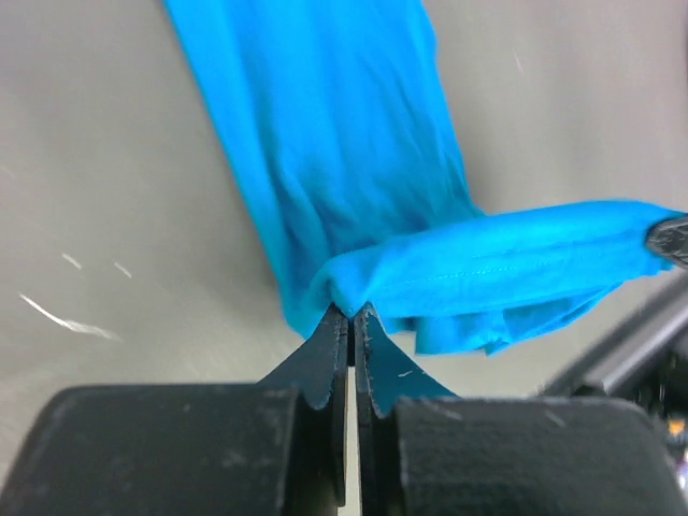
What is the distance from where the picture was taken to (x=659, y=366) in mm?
398

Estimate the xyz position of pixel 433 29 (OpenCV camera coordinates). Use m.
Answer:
(0.054, -0.148, 0.269)

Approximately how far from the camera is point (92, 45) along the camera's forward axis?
18.9 cm

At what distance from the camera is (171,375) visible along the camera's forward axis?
8.32 inches

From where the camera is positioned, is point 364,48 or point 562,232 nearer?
point 562,232

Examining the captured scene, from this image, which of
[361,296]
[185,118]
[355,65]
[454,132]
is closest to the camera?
[361,296]

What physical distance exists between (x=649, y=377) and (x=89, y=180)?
476 millimetres

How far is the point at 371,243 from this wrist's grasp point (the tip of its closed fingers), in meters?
0.093

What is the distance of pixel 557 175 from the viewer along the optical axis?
12.87 inches

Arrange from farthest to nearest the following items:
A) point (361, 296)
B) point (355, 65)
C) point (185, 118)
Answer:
point (355, 65) > point (185, 118) > point (361, 296)

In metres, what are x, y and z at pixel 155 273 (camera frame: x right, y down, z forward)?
(-0.096, 0.007, 0.206)

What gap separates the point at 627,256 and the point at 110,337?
0.237 metres

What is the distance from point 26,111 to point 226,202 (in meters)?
0.092

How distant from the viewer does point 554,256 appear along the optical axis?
0.167 m

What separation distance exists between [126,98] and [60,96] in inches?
1.03

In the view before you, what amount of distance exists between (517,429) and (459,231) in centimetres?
13.2

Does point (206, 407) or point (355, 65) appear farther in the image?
point (355, 65)

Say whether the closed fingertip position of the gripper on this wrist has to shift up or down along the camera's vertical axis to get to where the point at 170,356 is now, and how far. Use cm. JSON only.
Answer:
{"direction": "down", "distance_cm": 3.0}

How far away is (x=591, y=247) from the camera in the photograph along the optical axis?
0.563 feet

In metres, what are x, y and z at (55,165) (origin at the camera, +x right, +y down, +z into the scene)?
(-0.131, -0.042, 0.185)

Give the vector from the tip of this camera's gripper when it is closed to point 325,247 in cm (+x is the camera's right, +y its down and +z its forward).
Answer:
(-1.4, -2.5, 8.0)

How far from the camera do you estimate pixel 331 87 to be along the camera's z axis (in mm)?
226

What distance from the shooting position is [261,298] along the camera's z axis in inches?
9.04

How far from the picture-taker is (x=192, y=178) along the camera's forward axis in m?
0.211

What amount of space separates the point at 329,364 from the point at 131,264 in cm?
15.2

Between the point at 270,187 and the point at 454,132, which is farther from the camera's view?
the point at 454,132

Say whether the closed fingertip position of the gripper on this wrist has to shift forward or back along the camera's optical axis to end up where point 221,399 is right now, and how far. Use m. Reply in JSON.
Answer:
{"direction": "back", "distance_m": 0.116}
